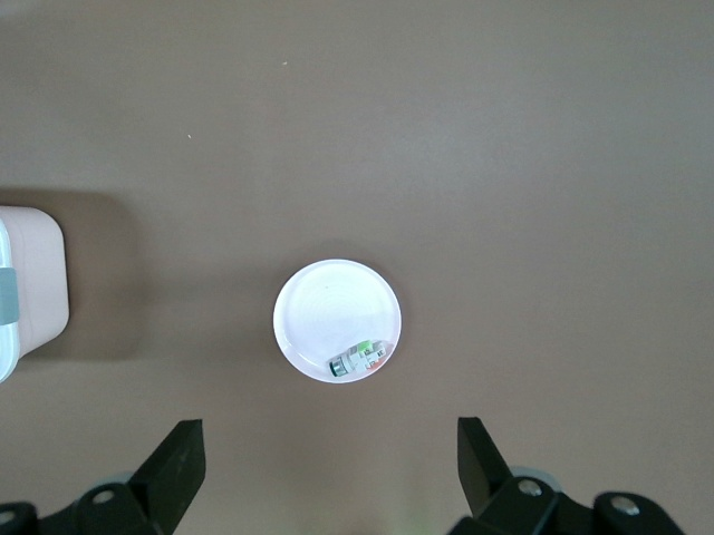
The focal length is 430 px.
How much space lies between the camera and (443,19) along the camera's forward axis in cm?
57.2

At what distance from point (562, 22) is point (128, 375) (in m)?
0.800

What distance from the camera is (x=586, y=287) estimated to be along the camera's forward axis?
625mm

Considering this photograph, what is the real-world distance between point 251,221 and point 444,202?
0.276 meters

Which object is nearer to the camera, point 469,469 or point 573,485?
point 469,469

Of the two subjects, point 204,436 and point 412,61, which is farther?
point 204,436

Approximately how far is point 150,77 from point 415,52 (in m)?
0.366

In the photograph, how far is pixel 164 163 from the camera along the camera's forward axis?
608 mm

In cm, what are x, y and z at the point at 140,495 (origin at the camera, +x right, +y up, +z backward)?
(-5.7, -5.9, -11.2)

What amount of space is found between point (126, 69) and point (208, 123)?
0.431ft

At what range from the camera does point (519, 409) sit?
0.656 metres

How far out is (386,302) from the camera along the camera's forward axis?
2.064ft

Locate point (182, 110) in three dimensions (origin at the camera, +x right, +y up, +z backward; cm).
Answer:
(-24.6, 22.0, -59.6)

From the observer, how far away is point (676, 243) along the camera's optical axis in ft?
2.011

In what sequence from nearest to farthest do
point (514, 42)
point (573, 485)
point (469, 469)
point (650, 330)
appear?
point (469, 469), point (514, 42), point (650, 330), point (573, 485)

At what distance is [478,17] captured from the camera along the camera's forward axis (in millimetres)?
571

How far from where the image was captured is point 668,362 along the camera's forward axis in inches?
25.22

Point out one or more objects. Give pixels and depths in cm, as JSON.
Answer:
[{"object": "pink plate", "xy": [334, 308], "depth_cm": 63.4}, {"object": "white box", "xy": [28, 285], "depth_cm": 53.5}]
